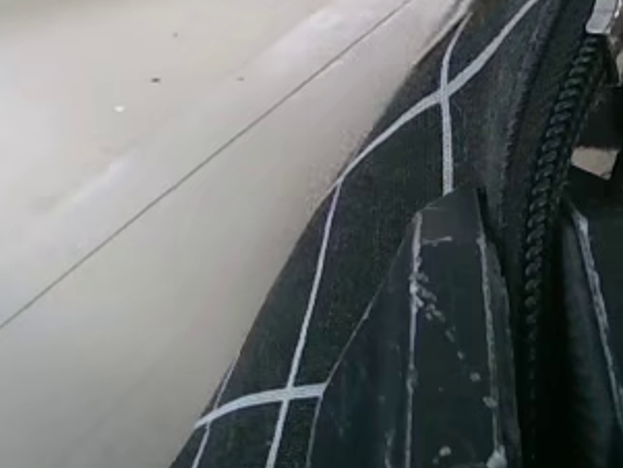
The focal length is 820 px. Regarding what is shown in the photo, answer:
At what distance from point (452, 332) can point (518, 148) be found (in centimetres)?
2.3

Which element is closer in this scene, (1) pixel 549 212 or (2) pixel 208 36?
(1) pixel 549 212

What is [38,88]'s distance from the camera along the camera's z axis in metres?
0.252

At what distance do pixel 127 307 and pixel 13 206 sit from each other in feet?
0.157

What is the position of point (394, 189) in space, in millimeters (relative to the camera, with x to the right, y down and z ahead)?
(12, -7, 121)

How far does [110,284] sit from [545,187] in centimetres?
14.4

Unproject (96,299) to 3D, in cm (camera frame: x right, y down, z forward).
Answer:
(-4.8, 1.5, 19.8)

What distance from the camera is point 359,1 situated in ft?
0.888

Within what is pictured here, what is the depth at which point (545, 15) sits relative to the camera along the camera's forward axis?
3.45 inches

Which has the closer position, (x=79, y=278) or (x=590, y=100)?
(x=590, y=100)

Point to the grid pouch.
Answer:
(400, 206)

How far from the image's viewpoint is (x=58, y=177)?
0.740 feet

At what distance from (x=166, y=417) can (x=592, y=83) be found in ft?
0.412

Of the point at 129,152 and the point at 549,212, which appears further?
the point at 129,152

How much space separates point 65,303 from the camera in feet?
0.649

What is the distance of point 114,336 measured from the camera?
0.625 feet

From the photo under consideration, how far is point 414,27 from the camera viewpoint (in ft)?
0.848

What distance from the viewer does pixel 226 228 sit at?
0.209 metres
